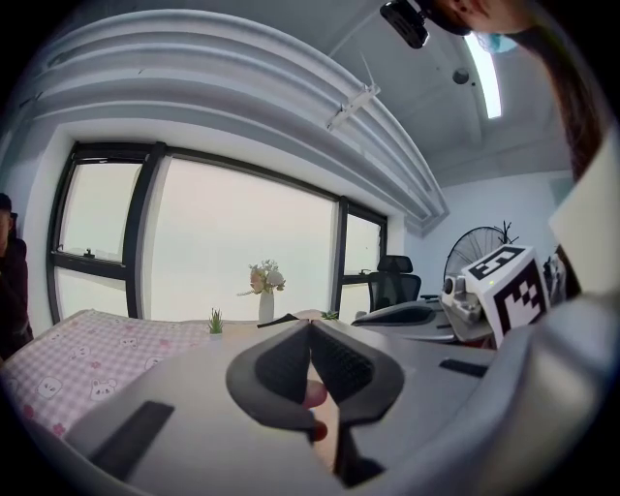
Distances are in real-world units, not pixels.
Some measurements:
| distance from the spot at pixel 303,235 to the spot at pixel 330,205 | 48.1 cm. |
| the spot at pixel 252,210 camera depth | 110.2 cm. |
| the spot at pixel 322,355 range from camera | 8.9 cm. |
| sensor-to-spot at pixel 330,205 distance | 153.5 cm. |
